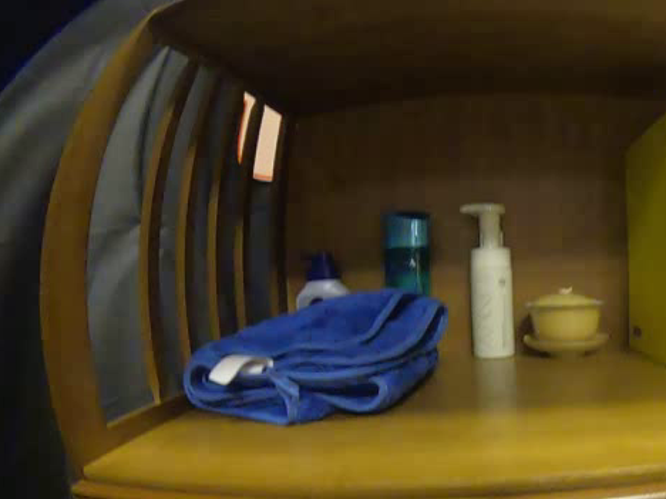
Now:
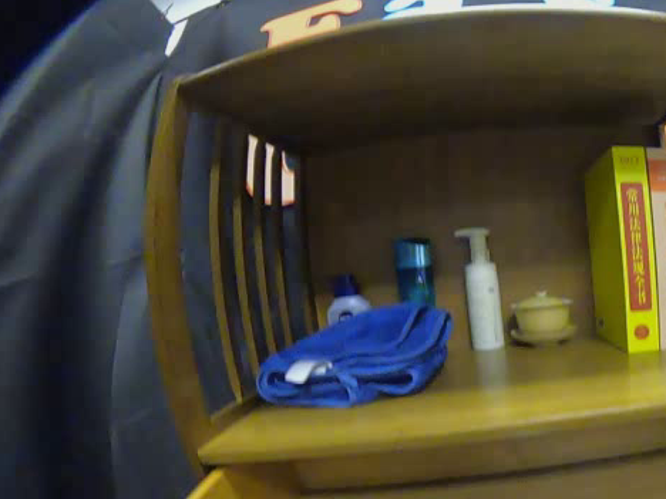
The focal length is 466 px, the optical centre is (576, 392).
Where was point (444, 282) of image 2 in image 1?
[444, 269]
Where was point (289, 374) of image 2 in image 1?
[215, 372]
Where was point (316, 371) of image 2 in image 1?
[248, 370]
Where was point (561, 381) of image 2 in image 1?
[587, 408]
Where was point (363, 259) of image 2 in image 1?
[347, 236]
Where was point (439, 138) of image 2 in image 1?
[454, 99]
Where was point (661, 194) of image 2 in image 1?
out of view
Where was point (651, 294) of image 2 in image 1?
out of view
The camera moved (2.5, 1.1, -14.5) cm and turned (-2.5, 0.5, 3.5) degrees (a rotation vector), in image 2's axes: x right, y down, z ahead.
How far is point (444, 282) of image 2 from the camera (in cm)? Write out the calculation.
Same point in image 1: (444, 269)
Lens distortion: too large to triangulate
Depth by eye ≈ 65.0 cm
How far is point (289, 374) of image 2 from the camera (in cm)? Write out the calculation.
Same point in image 1: (215, 372)
Lens distortion: too large to triangulate
Depth by eye ≈ 40.0 cm
